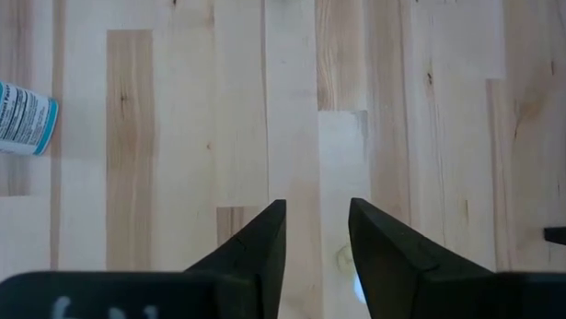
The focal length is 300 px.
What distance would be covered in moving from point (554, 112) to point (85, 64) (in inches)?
16.31

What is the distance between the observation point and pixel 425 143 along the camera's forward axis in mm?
258

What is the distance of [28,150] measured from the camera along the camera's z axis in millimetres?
232

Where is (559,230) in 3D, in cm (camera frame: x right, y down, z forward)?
(24.3, 6.3, 25.3)

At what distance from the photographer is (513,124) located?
0.261 m

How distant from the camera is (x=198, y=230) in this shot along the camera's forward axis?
0.248m

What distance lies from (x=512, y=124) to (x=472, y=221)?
0.310ft

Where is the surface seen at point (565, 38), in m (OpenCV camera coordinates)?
(0.260, -0.112, 0.267)

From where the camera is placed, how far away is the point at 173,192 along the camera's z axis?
24.9cm

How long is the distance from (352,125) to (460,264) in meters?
0.204

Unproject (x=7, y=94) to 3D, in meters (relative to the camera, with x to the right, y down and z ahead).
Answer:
(-0.184, -0.043, 0.204)

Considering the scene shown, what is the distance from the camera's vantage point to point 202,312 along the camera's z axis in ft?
0.121

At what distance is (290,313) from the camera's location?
246 mm

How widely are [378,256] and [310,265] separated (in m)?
0.179

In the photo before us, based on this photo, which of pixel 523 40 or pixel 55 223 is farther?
pixel 523 40

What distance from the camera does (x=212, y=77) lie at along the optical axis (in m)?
0.256

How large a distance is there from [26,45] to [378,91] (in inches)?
11.78

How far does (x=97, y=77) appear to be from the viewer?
0.253 metres

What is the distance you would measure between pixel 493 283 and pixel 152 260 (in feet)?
0.835
